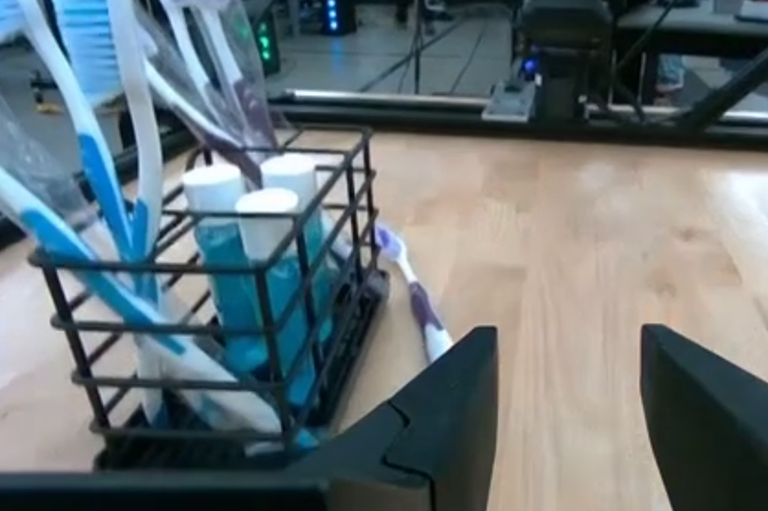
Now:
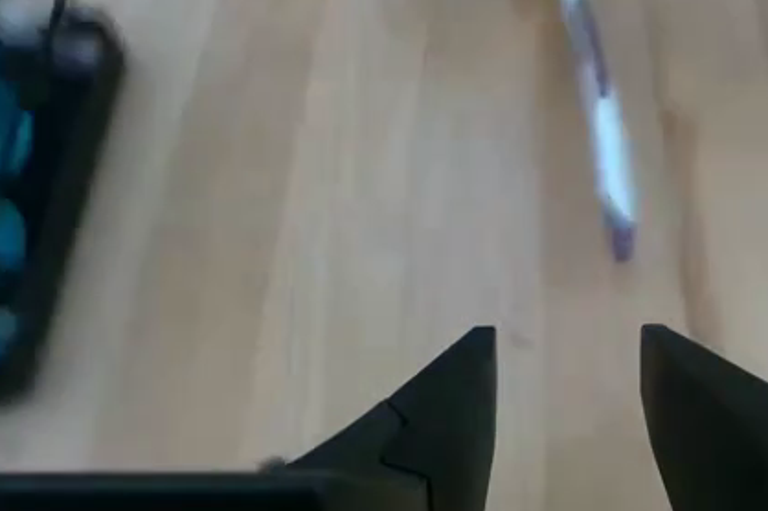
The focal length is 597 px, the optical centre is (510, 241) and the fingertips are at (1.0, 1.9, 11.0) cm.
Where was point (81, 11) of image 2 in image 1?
[382, 264]
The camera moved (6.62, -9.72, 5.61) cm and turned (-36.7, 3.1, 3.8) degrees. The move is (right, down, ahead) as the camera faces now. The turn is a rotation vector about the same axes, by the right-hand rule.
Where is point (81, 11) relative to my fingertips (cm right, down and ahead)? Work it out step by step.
Same point in image 1: (382, 264)
Lens distortion: small
With the camera's turn undone = (382, 264) rotated by (36.7, -3.1, -3.8) degrees = (303, -159)
Shift in x = 303 - 81 = 222 px
Pixels from centre = 303 - 510 = -207 px
Depth = (focal length · move right - pixels from centre · move ahead) / shift = (597 · 6.62 - (-207) · 5.61) / 222 = (3952.14 - (-1161.27)) / 222 = 5113.41 / 222 = 23.0 cm
Right of the camera ≈ -16.8 cm
Down from the camera ≈ -9.0 cm
Offset = (right, down, depth) - fingertips = (-16.8, -9.0, 23.0) - (1.0, 1.9, 11.0) = (-17.8, -10.9, 12.0) cm
Would closing now pinch that exact spot? no
